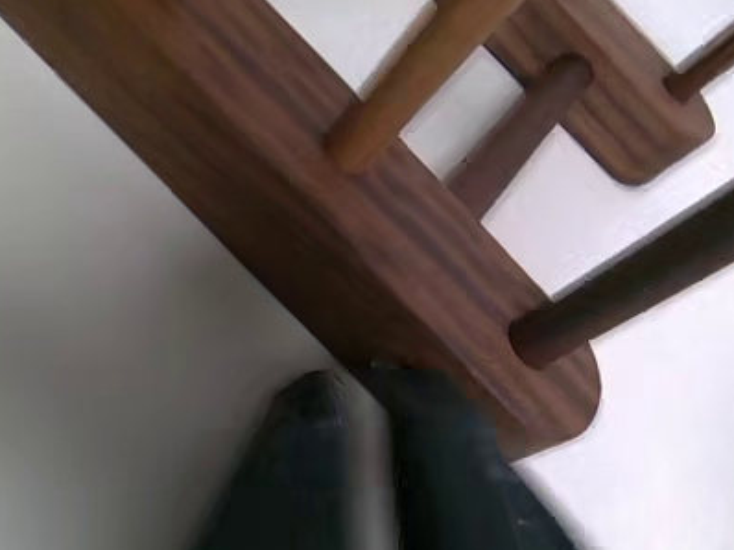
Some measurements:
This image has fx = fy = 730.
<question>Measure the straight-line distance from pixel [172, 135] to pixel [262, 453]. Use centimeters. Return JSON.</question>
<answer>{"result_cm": 5.5}</answer>
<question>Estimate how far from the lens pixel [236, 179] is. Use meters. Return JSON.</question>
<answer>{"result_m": 0.104}</answer>
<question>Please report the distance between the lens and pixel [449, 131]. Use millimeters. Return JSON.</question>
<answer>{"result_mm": 163}</answer>
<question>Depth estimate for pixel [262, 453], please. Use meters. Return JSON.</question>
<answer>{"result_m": 0.073}</answer>
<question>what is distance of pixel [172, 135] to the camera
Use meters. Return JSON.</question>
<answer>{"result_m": 0.107}</answer>
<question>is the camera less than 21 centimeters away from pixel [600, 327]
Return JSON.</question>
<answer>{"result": true}</answer>
